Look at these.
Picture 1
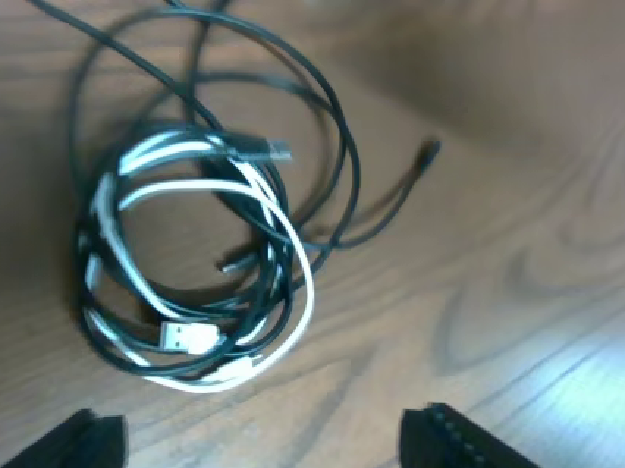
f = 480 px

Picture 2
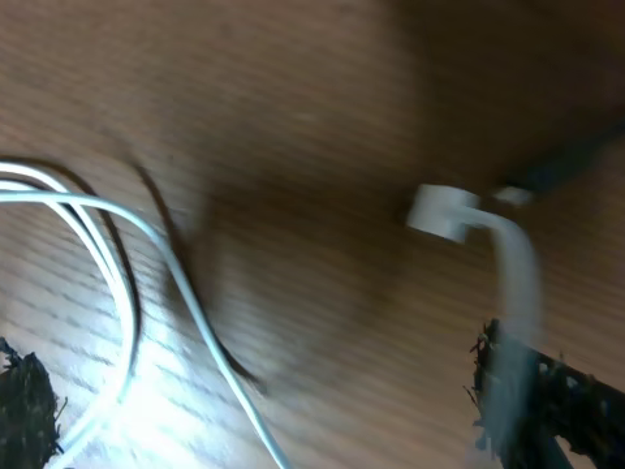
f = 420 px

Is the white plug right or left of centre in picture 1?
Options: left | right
left
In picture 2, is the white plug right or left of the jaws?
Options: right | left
right
